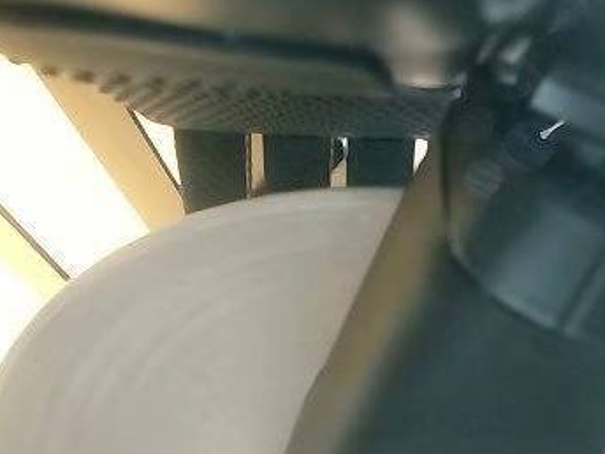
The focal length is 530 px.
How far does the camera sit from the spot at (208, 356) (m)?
~0.106 m
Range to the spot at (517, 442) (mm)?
~60 mm
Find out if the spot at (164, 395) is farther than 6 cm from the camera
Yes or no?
yes
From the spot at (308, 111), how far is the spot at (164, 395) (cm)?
~7.0 cm
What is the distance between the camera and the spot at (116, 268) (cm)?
~9.8 cm
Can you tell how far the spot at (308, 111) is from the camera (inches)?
~2.8 in
